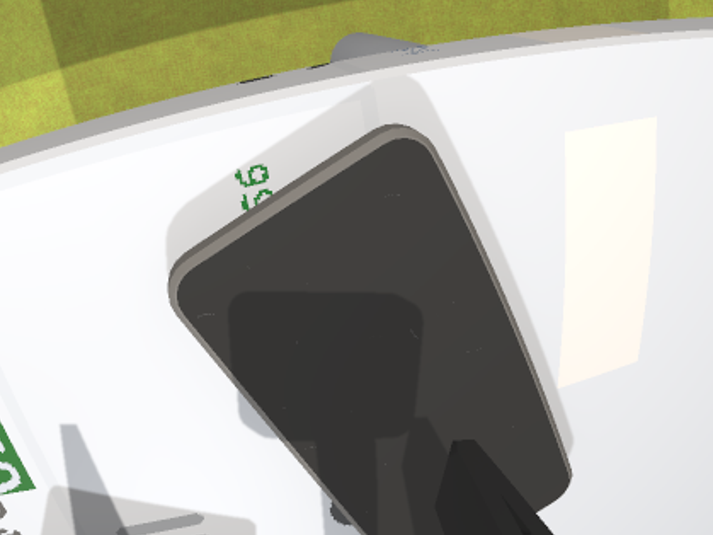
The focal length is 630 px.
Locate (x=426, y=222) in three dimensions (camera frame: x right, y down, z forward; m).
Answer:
(0.017, -0.011, 0.151)

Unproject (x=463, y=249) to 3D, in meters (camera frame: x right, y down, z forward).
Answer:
(0.027, -0.005, 0.157)

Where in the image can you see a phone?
(375, 339)

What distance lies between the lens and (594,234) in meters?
0.177

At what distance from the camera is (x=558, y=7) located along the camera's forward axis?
3.120 feet

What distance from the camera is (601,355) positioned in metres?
0.198

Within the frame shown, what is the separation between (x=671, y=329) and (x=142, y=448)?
179 mm

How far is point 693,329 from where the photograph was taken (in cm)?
20.7

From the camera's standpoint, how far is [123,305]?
0.147m

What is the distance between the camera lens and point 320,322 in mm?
154

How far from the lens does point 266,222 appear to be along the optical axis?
0.140 m

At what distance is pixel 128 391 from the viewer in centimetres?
15.7
